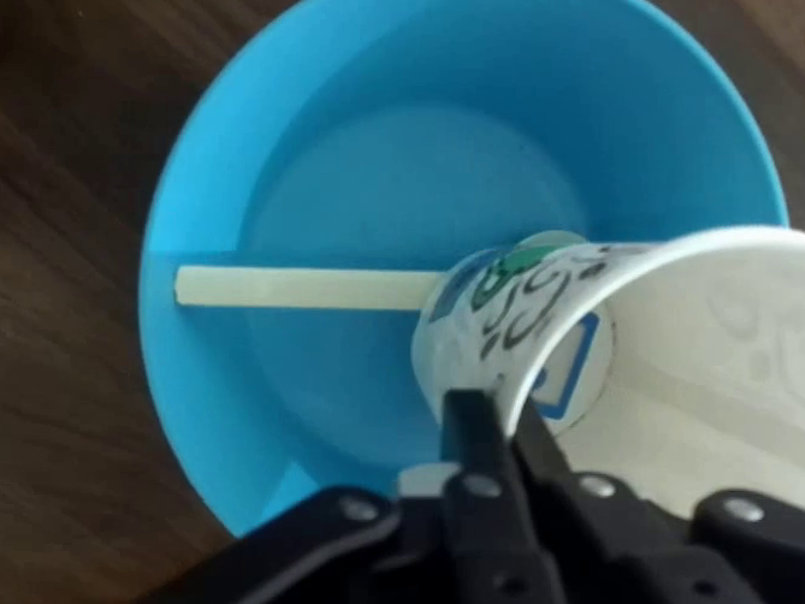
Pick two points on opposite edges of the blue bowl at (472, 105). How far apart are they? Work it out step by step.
Physical size ≈ 16.1 cm
Opposite edges: (148, 379), (675, 23)
Apparent size = √((675 - 148)² + (379 - 23)²) = 636 px
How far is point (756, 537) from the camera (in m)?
0.11
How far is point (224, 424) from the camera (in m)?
0.25
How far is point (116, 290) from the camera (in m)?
0.28
